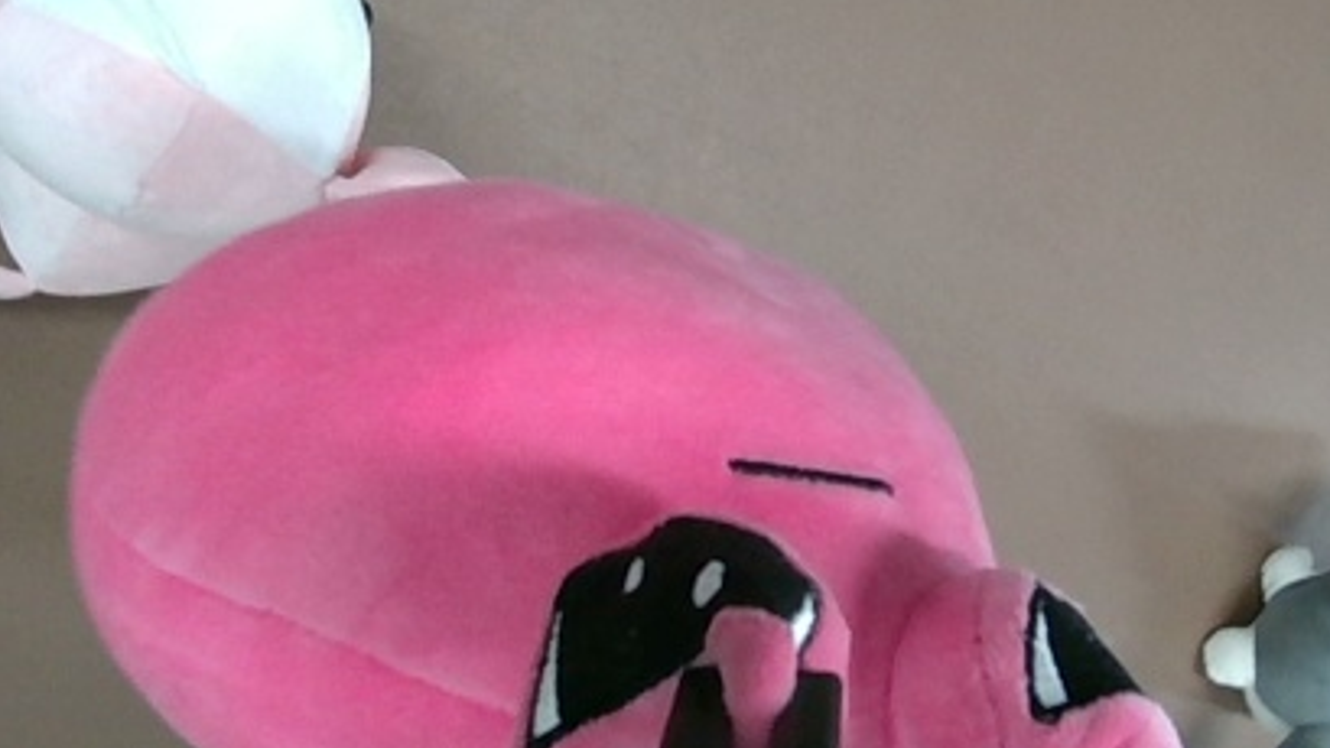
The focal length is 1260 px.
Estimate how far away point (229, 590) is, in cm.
19.1
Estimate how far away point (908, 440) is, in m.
0.219
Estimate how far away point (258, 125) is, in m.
0.333
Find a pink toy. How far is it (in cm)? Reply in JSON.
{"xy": [476, 456], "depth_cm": 19.6}
